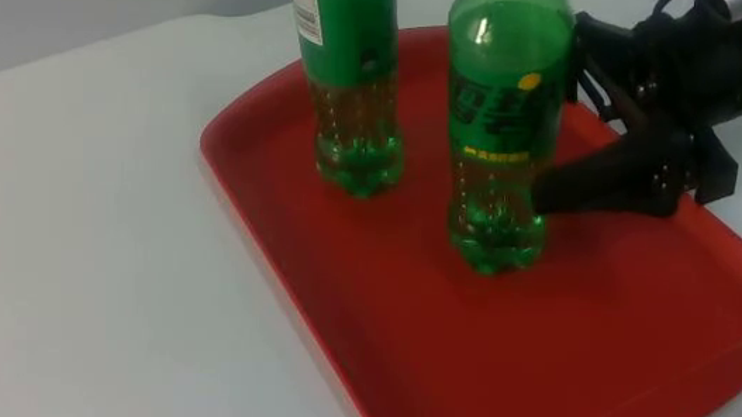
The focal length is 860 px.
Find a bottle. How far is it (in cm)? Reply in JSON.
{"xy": [511, 16], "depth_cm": 40.4}
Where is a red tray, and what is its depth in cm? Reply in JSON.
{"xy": [514, 383], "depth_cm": 48.1}
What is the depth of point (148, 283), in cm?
54.7
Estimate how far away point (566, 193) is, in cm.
43.6
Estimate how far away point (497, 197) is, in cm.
49.1
